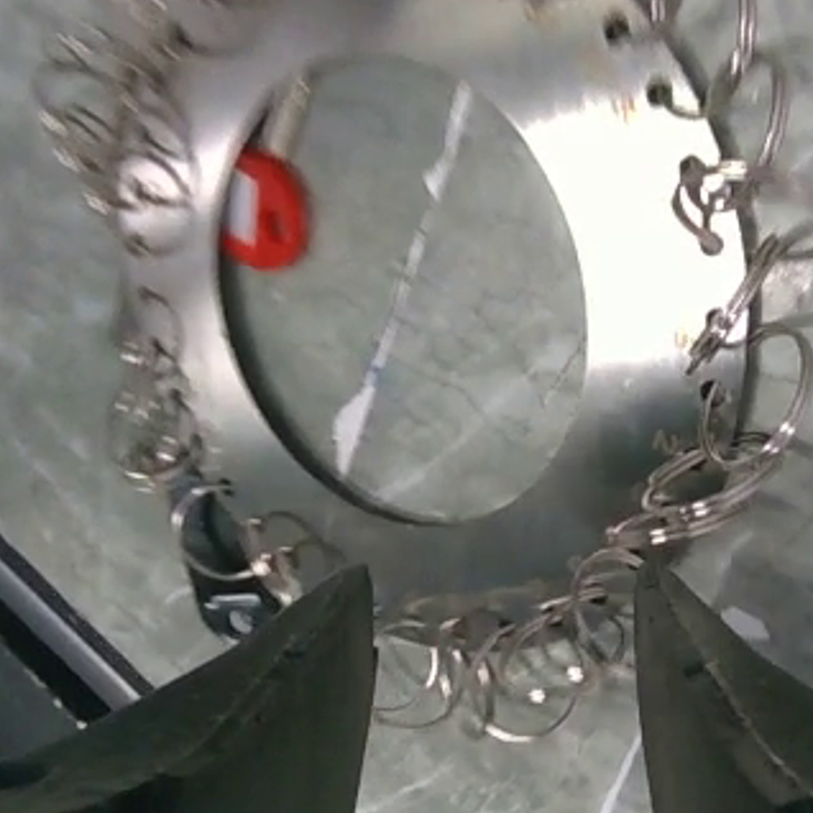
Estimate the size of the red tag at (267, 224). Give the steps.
Actual span ≈ 2.2 cm
Opposite edges: (260, 269), (278, 158)
Span in the image = sqrt((278 - 260)^2 + (269 - 158)^2) = 112 px
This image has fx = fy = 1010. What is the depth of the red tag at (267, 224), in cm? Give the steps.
Depth = focal length * actual span / span in the image = 1010 * 2.2 / 112 = 19.8 cm
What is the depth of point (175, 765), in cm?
7.8
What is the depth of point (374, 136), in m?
0.18
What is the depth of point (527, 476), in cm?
18.4
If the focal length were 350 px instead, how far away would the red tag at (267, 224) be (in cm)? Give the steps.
Depth = focal length * actual span / span in the image = 350 * 2.2 / 112 = 6.9 cm
